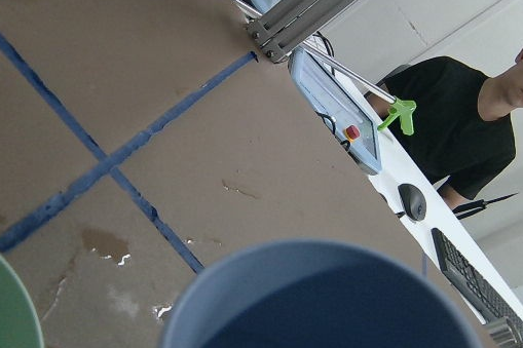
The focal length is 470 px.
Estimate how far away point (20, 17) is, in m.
0.343
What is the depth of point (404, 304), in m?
0.165
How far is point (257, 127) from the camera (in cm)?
53.4
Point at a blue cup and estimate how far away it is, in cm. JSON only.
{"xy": [339, 287], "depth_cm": 17.2}
